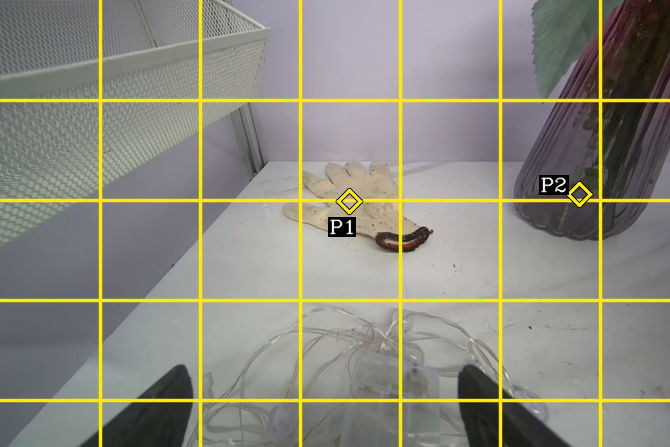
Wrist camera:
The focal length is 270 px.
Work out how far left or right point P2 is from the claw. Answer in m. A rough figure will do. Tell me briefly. Around 0.23 m right.
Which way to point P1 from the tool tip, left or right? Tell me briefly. The answer is right.
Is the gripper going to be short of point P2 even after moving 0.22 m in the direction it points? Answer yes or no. no
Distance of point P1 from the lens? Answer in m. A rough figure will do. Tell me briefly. That's 0.35 m.
